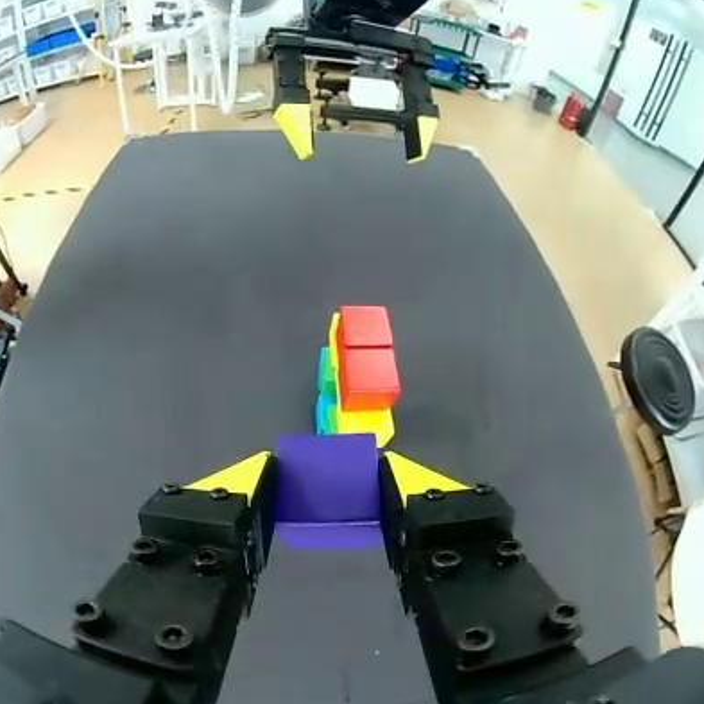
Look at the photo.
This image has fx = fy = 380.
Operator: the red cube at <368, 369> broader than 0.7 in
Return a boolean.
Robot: true
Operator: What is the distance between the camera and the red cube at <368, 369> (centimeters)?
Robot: 21.7 cm
